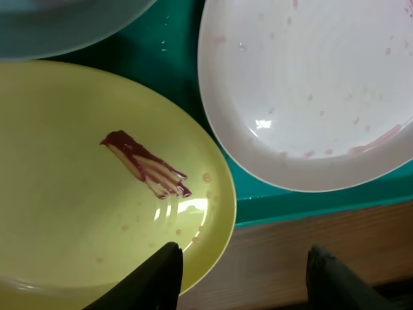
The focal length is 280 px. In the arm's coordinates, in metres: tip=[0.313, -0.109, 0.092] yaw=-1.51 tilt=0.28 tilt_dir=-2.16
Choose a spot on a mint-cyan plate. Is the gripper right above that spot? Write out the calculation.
Mint-cyan plate: pixel (53, 21)
Where the gripper would land: (213, 138)
Error right in the image ≈ -0.063 m
Error up in the image ≈ 0.061 m
Image right, in the arm's axes = (cos(yaw), sin(yaw)) = (cos(-1.51), sin(-1.51)) = (0.061, -0.998)
Image up, in the arm's axes = (-sin(yaw), cos(yaw)) = (0.998, 0.061)
Move = error right · image right + error up · image up = -0.063 · (0.061, -0.998) + 0.061 · (0.998, 0.061) = (0.057, 0.067) m
Goal = tip + move = (0.313, -0.109) + (0.057, 0.067) = (0.370, -0.042) m
Length of the move = √(0.057² + 0.067²) = 0.088 m
Lined up (within 0.02 m)? 0.088 ≥ 0.02, so no
